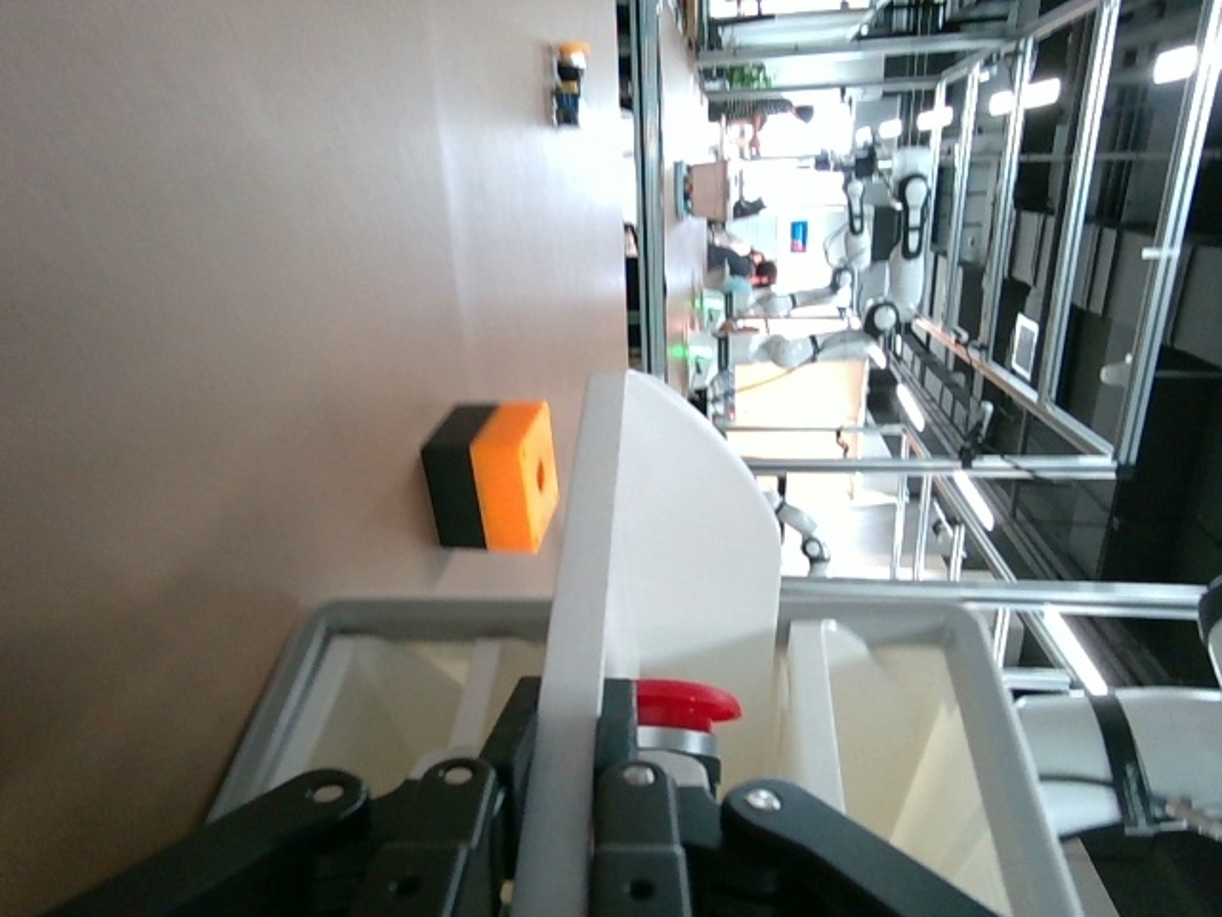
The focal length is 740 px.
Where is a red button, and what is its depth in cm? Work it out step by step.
Position in the image: (676, 705)
Edges: (686, 728), (691, 682)
Size in the image = sqrt((691 - 686)^2 + (728 - 682)^2) = 46 px
Physical size: about 1.2 cm
Depth = focal length * physical size / size in the image = 740 * 1.2 / 46 = 19.3 cm
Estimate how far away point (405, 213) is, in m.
0.431
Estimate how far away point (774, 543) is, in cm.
25.8
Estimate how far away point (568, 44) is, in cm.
75.9
